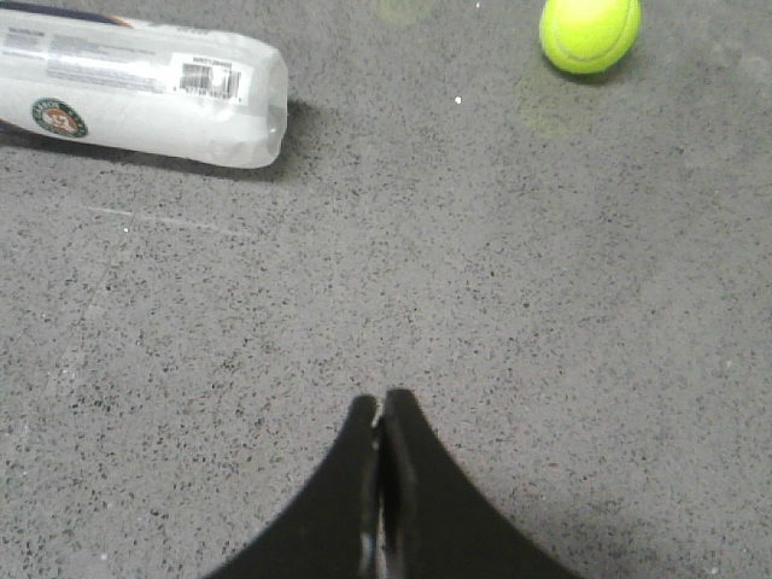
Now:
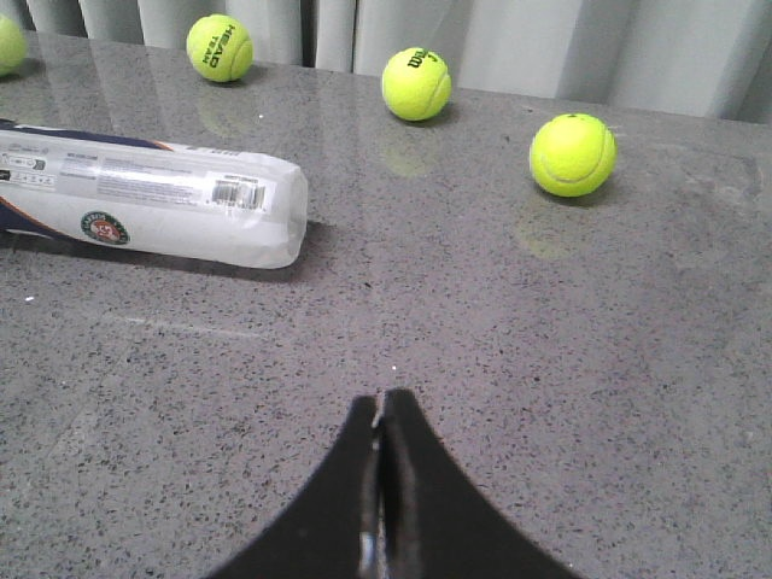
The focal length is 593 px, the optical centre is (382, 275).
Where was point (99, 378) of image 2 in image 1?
[80, 309]
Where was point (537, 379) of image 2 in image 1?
[526, 305]
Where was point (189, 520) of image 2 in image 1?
[187, 461]
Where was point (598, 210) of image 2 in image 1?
[611, 90]
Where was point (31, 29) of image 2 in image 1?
out of view
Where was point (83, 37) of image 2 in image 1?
out of view
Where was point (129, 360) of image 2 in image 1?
[109, 287]
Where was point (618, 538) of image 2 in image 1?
[589, 472]
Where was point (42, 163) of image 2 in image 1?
out of view
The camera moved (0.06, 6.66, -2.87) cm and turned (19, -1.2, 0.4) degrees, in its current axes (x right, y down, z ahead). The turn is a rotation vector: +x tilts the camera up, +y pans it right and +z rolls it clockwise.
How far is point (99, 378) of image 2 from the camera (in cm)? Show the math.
In image 1: (80, 309)
Lens distortion: small
With the camera's turn undone = (80, 309) rotated by (-19, 1.2, -0.4) degrees = (73, 519)
Disparity in y = 519 - 378 = 141 px
Pixels from centre = 519 - 275 = 244 px
Depth = (focal length * move down - pixels from centre * move ahead) / disparity = (593 * 6.66 - 244 * (-2.87)) / 141 = (3949.38 - (-700.28)) / 141 = 4649.66 / 141 = 33.0 cm
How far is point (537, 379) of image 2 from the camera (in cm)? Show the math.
In image 1: (526, 305)
Lens distortion: small
With the camera's turn undone = (526, 305) rotated by (-19, 1.2, -0.4) degrees = (552, 513)
Disparity in y = 513 - 379 = 134 px
Pixels from centre = 513 - 275 = 238 px
Depth = (focal length * move down - pixels from centre * move ahead) / disparity = (593 * 6.66 - 238 * (-2.87)) / 134 = (3949.38 - (-683.06)) / 134 = 4632.44 / 134 = 34.6 cm
